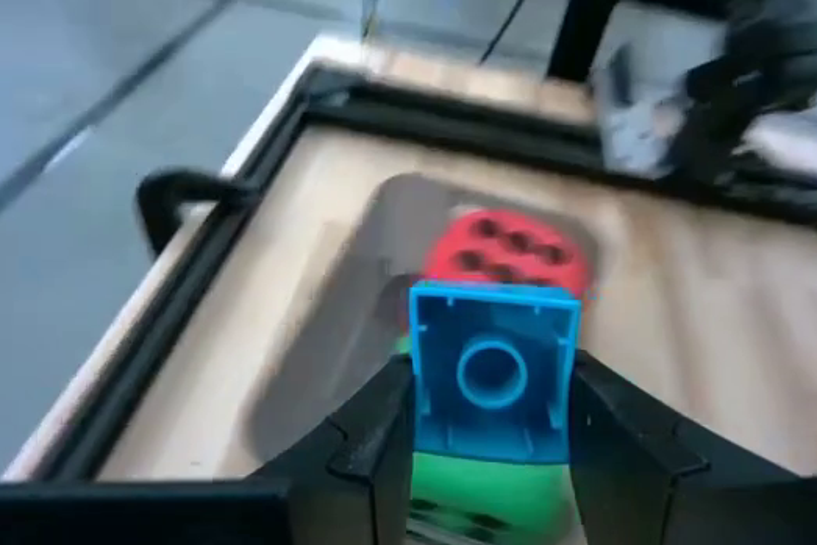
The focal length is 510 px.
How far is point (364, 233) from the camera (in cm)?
38.4
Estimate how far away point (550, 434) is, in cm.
10.1
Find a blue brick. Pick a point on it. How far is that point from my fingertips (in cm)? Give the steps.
Where the fingertips would meet: pixel (488, 374), depth: about 11.0 cm
Blue brick: pixel (494, 333), depth: about 9.9 cm
Forward = object depth - fingertip depth = 9.9 - 11.0 = -1.1 cm
Right of the fingertips: about 0.0 cm
Down from the fingertips: about -1.0 cm
Distance = sqrt(forward^2 + right^2 + down^2) = sqrt((-1.1)^2 + 0.0^2 + (-1.0)^2) = 1.5 cm
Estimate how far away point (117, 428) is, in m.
0.262
